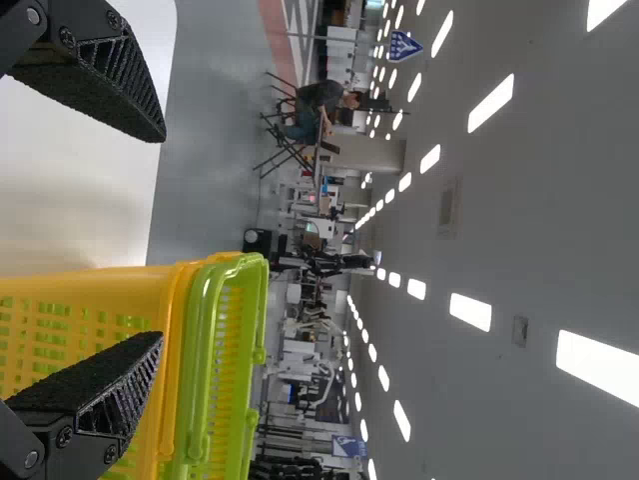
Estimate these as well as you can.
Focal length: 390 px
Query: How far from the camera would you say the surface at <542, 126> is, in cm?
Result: Approx. 339.4 cm.
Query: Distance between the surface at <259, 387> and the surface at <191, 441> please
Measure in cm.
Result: Approx. 730.7 cm.
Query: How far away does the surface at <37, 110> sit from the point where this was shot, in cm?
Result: Approx. 38.8 cm.
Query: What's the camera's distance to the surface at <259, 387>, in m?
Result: Approx. 7.066 m.
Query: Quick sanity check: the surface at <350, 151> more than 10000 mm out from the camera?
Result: Nope.
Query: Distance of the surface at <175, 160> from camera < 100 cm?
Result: Nope.
